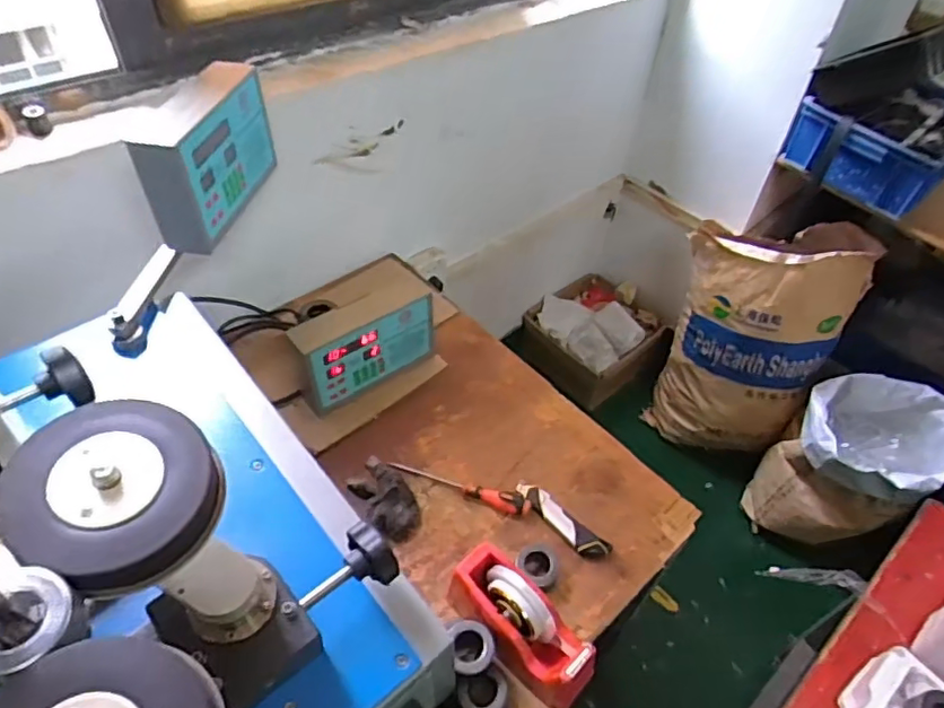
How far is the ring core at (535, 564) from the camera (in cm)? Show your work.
Edges: (523, 549), (556, 582)
Real size ≈ 6.3 cm
Size in the image = sqrt((556 - 523)^2 + (582 - 549)^2) = 47 px
Focal length ≈ 640 px
Distance = focal length * real size / size in the image = 640 * 6.3 / 47 = 85.8 cm
